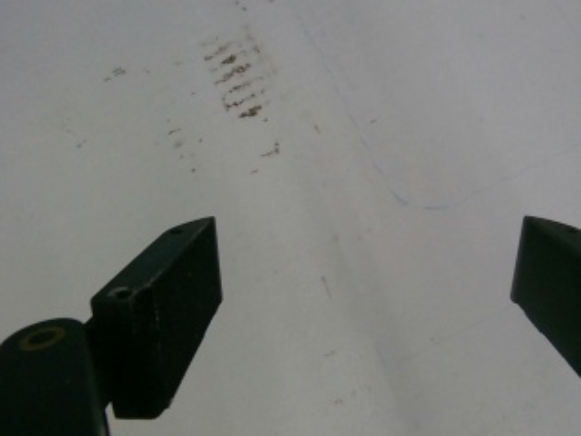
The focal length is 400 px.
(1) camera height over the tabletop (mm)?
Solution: 250 mm
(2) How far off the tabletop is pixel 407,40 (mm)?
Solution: 0 mm
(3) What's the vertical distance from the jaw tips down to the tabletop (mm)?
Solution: 139 mm
